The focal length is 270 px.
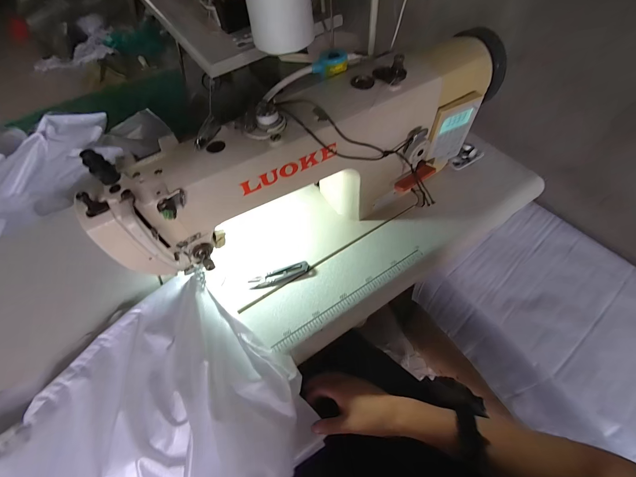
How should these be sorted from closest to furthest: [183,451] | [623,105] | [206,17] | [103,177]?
[103,177] < [183,451] < [623,105] < [206,17]

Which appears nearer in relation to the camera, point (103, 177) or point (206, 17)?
point (103, 177)

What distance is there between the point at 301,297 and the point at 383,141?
0.869 ft

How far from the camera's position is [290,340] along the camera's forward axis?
1.313ft

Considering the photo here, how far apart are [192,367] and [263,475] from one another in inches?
6.27

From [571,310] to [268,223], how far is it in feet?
2.192

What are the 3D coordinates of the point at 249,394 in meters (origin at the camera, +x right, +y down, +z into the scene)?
(-0.091, 0.208, 0.363)

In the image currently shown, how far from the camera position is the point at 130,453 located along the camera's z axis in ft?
1.116

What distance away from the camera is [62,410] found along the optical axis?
13.95 inches

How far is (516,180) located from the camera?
561 mm

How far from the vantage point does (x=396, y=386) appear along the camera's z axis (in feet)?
1.909

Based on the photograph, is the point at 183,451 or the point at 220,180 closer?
the point at 220,180

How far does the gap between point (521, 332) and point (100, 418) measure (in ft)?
2.393

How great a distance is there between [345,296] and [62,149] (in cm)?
127.3

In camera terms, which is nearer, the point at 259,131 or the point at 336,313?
the point at 259,131

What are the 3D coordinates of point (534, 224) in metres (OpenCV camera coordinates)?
(0.550, -0.035, 0.693)

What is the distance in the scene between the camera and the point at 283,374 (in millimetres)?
371

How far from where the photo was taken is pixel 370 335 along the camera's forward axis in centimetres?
108.6

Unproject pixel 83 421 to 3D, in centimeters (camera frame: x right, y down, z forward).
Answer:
(-30.0, 23.4, 35.0)

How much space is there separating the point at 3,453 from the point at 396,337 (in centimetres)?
104.2

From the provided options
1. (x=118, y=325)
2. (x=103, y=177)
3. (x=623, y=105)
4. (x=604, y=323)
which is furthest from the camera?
(x=623, y=105)

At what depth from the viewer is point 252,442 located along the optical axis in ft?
1.123

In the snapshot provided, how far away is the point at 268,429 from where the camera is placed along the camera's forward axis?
354 millimetres
